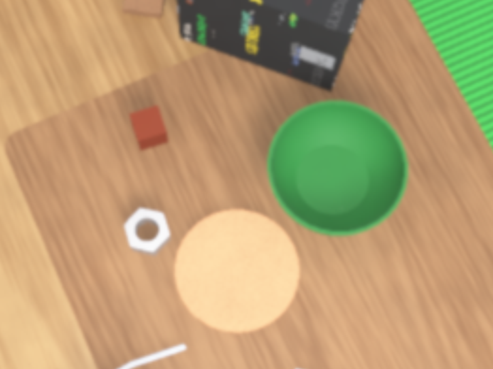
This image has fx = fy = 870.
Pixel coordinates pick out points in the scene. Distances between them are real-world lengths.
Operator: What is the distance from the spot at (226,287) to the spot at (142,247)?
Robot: roughly 75 mm
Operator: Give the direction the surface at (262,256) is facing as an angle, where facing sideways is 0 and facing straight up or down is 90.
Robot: roughly 90 degrees
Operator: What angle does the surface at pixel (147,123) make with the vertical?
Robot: roughly 90 degrees
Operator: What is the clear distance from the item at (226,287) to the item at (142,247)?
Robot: roughly 10 mm
